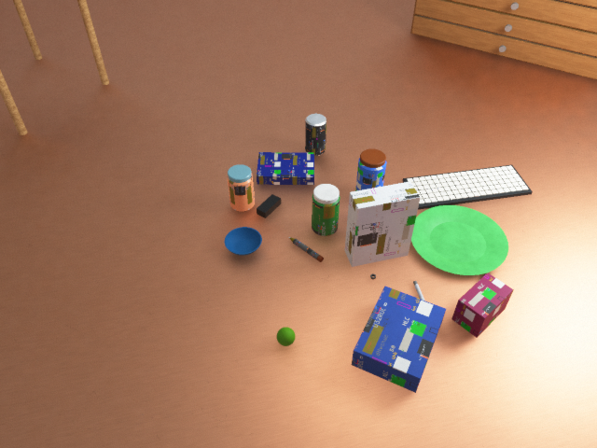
(1) Where along the depth axis is the box @ (381, 223), counting from the camera? Use m. Number only.
Solution: 1.30
(2) The surface at (318, 151) vs the bowl @ (242, 241), which is nearer the lens?
Solution: bowl @ (242, 241)
(3) How far back from the lens is the plate @ (460, 240)? Use m. Number only.
Solution: 1.45
